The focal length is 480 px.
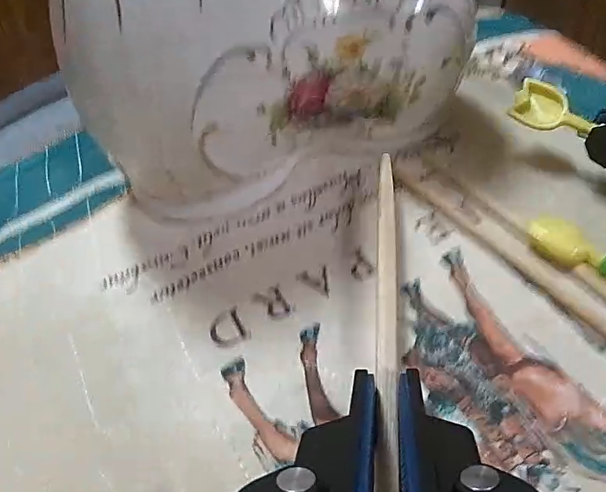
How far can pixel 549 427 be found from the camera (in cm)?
12.0

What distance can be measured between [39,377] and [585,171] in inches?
9.58

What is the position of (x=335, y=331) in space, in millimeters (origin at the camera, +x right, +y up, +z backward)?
(10, -27, -152)

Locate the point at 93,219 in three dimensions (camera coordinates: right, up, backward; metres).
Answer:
(-0.094, 0.012, -0.201)

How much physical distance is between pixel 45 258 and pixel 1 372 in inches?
2.14

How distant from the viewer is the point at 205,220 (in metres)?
0.193

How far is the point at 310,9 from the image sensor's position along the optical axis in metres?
0.152

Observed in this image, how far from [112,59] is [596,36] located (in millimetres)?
591

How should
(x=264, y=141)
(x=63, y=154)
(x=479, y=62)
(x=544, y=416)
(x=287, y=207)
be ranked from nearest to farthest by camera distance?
1. (x=544, y=416)
2. (x=264, y=141)
3. (x=287, y=207)
4. (x=63, y=154)
5. (x=479, y=62)

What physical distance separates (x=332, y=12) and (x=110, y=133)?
0.287 ft

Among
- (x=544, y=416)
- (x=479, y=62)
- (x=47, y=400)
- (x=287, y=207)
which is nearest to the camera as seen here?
(x=544, y=416)

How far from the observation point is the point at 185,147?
0.158m

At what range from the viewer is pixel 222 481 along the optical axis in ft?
0.403

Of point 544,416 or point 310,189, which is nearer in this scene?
point 544,416

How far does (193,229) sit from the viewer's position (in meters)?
0.191

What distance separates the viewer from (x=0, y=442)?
134mm

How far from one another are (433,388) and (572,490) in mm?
52

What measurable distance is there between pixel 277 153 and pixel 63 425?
0.127 metres

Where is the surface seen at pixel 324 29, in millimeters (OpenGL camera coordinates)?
(6, 76, -157)

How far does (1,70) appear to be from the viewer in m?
1.231

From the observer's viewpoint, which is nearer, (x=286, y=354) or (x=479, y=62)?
(x=286, y=354)

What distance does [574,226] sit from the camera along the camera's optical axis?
172 mm

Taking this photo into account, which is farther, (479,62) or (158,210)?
(479,62)
